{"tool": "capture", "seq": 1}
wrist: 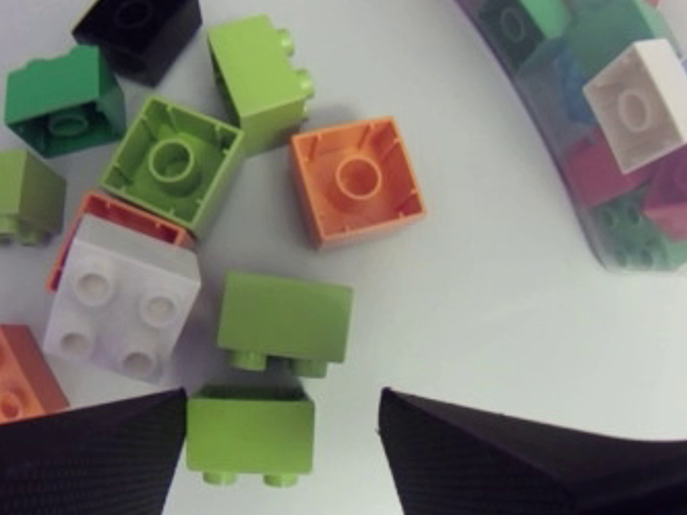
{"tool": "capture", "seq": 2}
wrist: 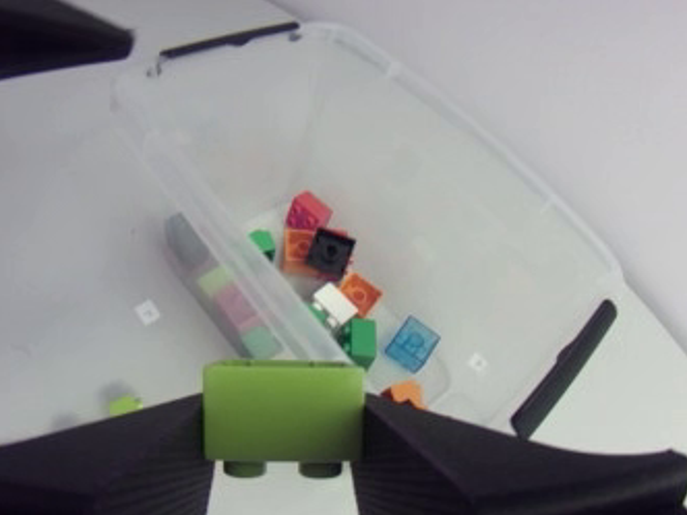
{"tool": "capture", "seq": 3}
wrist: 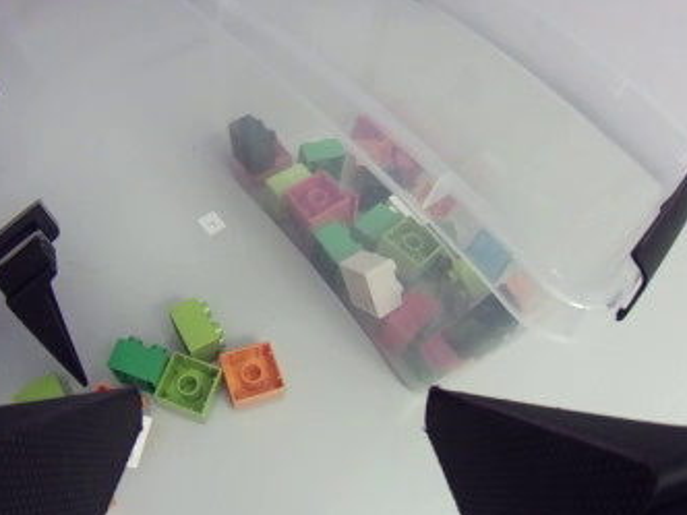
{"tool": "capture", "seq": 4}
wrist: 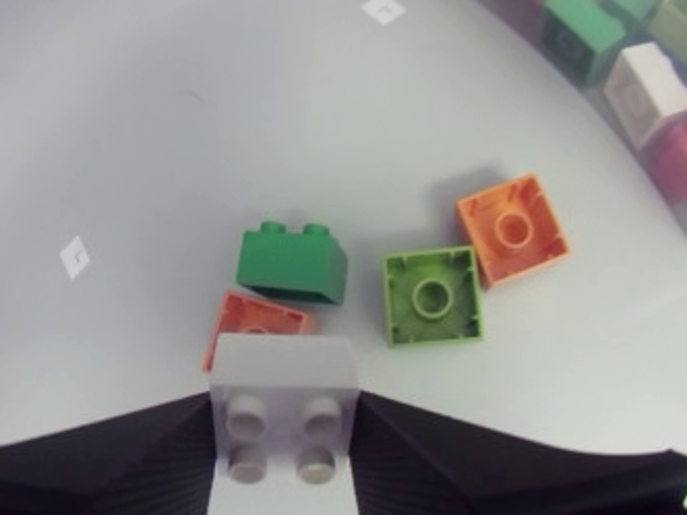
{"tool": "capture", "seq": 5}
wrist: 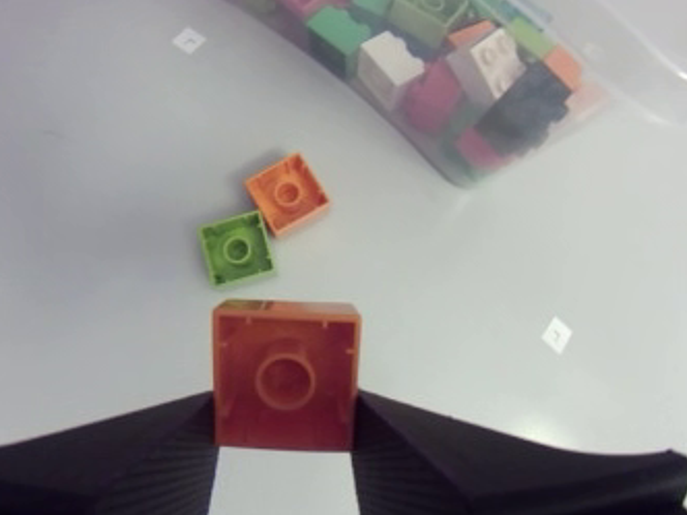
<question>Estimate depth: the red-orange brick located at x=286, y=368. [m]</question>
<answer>0.100 metres, roughly.</answer>
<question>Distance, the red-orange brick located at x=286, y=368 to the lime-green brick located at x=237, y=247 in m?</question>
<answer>That's roughly 0.139 metres.</answer>
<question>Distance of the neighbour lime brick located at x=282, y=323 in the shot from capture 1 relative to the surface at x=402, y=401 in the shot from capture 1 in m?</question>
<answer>Estimated: 0.035 metres.</answer>
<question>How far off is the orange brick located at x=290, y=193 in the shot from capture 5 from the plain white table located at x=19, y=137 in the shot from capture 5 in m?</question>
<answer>Estimated: 0.189 metres.</answer>
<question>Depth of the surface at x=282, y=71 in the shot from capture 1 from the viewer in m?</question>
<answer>Around 0.122 metres.</answer>
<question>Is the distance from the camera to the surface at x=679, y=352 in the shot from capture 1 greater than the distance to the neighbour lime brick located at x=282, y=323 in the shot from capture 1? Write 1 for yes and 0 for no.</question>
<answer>1</answer>
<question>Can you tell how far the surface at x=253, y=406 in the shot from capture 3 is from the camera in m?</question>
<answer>Estimated at 0.273 metres.</answer>
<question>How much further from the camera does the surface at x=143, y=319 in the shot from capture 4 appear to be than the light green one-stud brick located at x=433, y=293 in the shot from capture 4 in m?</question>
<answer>0.035 metres farther.</answer>
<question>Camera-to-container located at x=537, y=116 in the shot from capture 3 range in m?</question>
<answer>About 0.290 metres from the camera.</answer>
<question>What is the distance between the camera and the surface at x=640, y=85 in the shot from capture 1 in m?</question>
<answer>0.108 metres or so.</answer>
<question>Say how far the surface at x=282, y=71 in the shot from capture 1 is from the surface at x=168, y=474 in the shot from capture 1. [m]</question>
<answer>It comes to 0.108 metres.</answer>
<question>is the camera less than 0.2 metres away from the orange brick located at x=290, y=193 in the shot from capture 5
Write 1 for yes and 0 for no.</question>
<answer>0</answer>
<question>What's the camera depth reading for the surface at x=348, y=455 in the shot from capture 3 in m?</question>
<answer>Somewhere near 0.266 metres.</answer>
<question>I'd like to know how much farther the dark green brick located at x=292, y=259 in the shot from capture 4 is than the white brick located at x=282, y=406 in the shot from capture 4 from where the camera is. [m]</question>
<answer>The dark green brick located at x=292, y=259 in the shot from capture 4 is 0.055 metres farther back.</answer>
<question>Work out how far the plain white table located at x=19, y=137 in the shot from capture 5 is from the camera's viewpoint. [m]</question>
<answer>Somewhere near 0.248 metres.</answer>
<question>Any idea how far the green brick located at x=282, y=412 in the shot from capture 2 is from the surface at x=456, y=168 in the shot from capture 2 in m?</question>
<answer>That's roughly 0.254 metres.</answer>
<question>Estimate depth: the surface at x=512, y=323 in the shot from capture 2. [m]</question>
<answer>0.315 metres or so.</answer>
